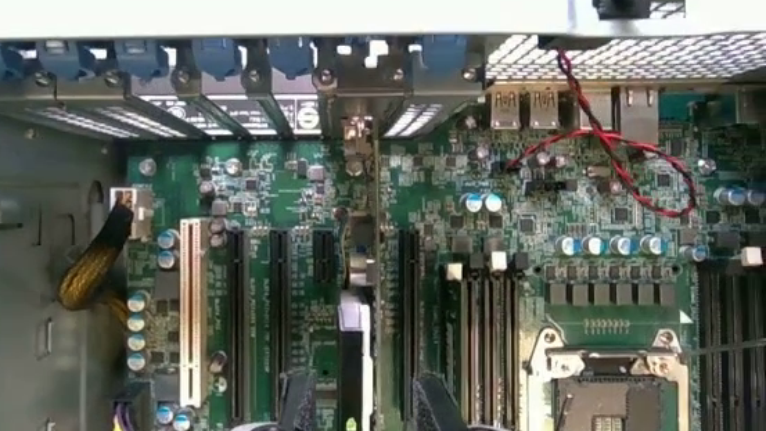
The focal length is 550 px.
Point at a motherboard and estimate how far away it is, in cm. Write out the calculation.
Position in the image: (527, 283)
Opposite edges: (128, 327), (754, 288)
Span in pixels = sqrt((754 - 128)^2 + (327 - 288)^2) = 627 px
True span: about 29.7 cm
Distance = focal length * true span / span in pixels = 550 * 29.7 / 627 = 26.1 cm
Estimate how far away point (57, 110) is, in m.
0.17
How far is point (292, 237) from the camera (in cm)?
26.5
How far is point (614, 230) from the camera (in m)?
0.26
